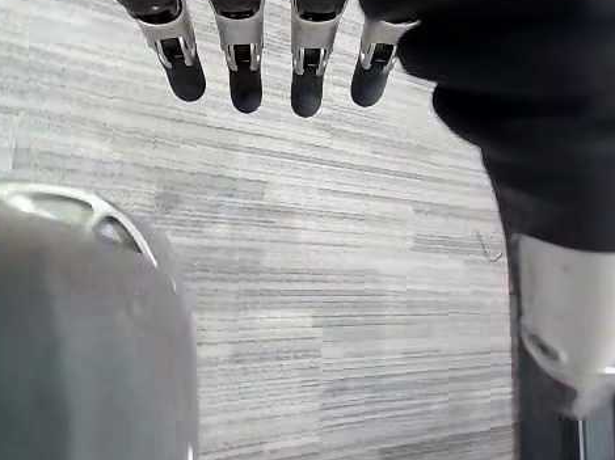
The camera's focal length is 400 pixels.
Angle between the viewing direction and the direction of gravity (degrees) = 28
